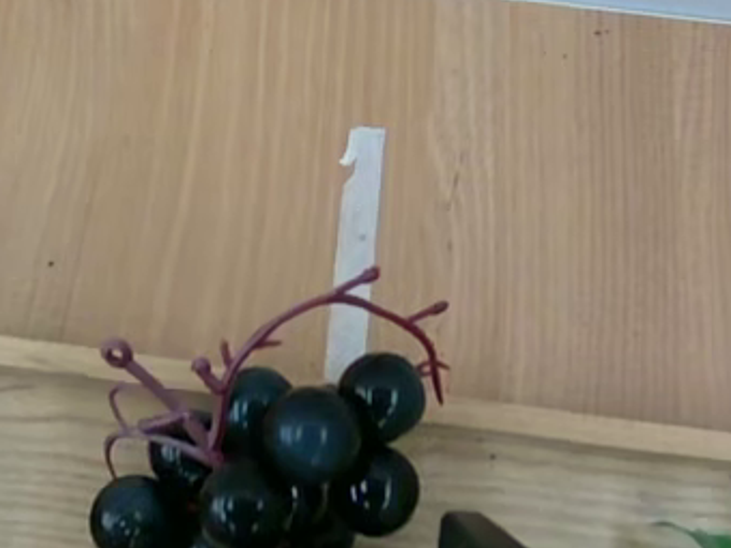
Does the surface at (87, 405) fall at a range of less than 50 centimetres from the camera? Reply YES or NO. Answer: YES.
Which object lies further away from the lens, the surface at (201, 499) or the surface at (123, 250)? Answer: Of the surface at (201, 499) and the surface at (123, 250), the camera is farther from the surface at (123, 250).
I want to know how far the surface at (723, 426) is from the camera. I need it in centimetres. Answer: The surface at (723, 426) lies at roughly 25.6 centimetres from the camera.
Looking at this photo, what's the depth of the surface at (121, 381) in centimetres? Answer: In this image, the depth of the surface at (121, 381) is roughly 22.9 centimetres.
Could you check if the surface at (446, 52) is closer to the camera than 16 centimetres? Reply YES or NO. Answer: NO.
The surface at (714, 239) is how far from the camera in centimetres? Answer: The distance from the camera to the surface at (714, 239) is 27.8 centimetres.
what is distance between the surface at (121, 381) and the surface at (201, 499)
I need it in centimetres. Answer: The surface at (121, 381) and the surface at (201, 499) are 6.5 centimetres apart.
